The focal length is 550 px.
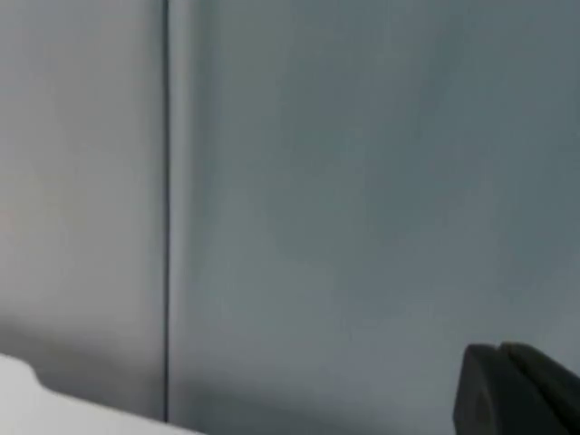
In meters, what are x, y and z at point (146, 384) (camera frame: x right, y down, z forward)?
(-0.170, 0.181, 0.662)

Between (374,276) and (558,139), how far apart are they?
0.189 metres

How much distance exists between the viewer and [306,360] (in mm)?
580

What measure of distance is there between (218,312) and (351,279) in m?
0.151

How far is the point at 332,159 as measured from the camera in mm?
462

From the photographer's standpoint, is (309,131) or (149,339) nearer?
(309,131)

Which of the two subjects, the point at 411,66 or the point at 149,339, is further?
the point at 149,339

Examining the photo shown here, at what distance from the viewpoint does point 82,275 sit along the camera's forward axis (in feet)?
1.972

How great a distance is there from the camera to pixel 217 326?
589 mm

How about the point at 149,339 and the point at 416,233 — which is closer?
the point at 416,233

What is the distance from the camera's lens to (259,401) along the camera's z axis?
0.628m

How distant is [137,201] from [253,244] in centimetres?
12.0

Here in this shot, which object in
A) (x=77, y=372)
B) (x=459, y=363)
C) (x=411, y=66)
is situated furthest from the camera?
(x=77, y=372)

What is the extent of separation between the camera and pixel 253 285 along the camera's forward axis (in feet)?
1.804

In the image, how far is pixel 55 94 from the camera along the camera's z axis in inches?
19.67

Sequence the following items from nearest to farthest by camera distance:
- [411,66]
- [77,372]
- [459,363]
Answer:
[411,66] → [459,363] → [77,372]

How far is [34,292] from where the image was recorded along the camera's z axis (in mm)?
631

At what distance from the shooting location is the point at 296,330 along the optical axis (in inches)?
22.19

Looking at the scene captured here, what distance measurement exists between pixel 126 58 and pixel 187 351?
12.50 inches

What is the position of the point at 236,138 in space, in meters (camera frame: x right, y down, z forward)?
(-0.045, -0.082, 0.476)

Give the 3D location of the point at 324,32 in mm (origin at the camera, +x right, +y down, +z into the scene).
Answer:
(27, -151, 416)

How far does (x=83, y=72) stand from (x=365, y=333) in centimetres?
35.3

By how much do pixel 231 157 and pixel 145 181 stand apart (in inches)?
3.68
